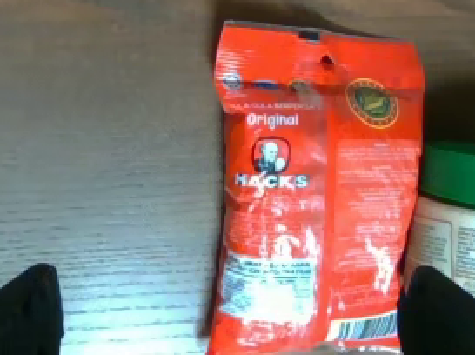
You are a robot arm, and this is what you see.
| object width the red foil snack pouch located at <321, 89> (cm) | 9 |
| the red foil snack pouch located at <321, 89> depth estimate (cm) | 26 |
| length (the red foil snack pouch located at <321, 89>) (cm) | 15 |
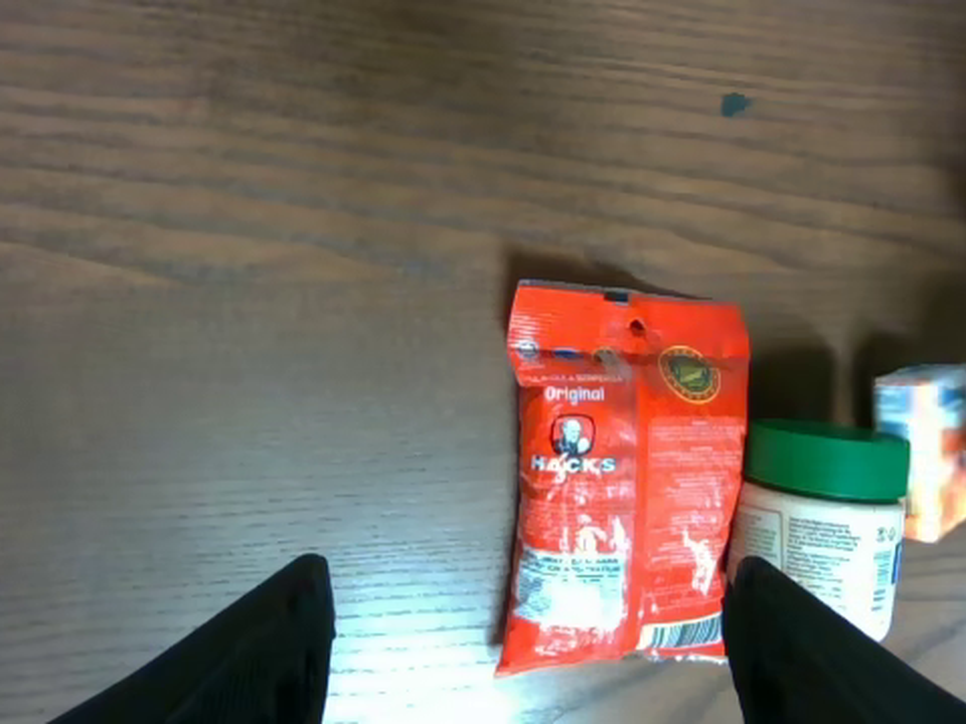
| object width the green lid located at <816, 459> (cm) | 3 |
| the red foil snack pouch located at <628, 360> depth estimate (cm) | 26 |
